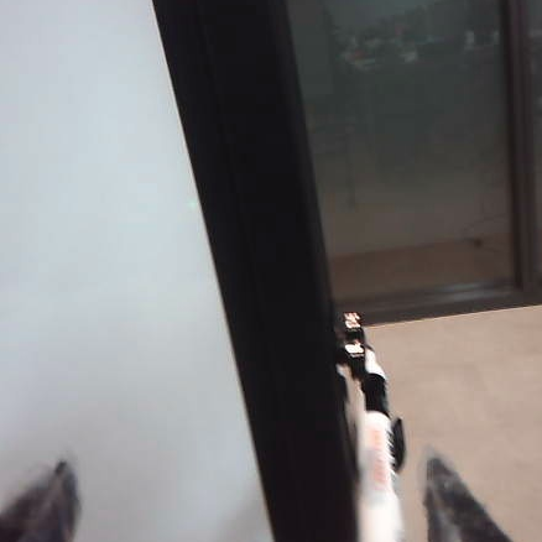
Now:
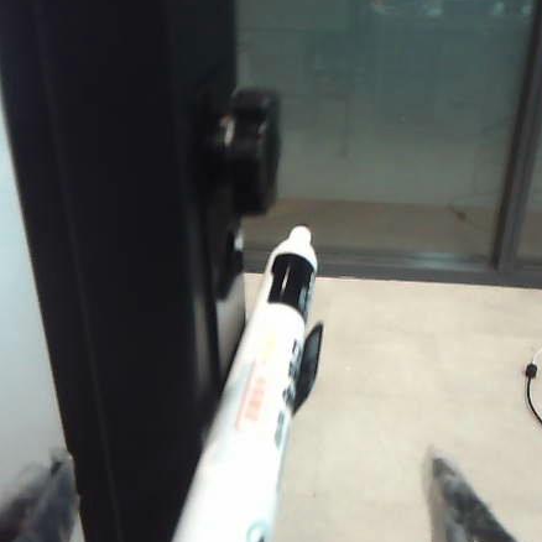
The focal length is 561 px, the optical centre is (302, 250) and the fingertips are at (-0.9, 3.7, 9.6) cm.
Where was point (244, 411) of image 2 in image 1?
[376, 479]
